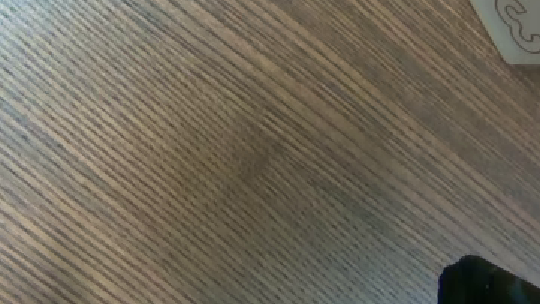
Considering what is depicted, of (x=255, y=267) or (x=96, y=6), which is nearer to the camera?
(x=96, y=6)

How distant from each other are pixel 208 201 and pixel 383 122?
0.061m

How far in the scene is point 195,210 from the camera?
0.149 m

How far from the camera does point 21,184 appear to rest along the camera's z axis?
13.6 centimetres

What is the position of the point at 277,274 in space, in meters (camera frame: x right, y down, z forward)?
(0.002, 0.039, 0.159)

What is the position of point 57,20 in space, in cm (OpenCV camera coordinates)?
(-6.1, -3.8, 13.1)

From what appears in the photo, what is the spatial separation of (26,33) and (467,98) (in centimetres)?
14.0

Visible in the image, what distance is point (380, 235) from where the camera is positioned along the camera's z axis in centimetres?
16.6

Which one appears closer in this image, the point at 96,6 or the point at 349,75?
the point at 96,6

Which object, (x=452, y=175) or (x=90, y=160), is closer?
(x=90, y=160)

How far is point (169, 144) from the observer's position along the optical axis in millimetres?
144

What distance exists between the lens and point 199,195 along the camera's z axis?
0.489 feet

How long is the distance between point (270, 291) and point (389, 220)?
45 mm

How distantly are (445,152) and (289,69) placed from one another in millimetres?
60

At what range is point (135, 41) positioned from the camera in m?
0.137

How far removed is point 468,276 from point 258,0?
0.305 feet

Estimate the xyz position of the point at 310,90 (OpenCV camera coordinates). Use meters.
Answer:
(0.012, -0.019, 0.153)

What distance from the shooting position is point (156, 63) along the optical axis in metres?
0.140

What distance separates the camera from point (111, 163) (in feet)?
0.463

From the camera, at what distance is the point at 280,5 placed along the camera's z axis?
14.6cm

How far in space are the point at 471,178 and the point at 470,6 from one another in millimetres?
57
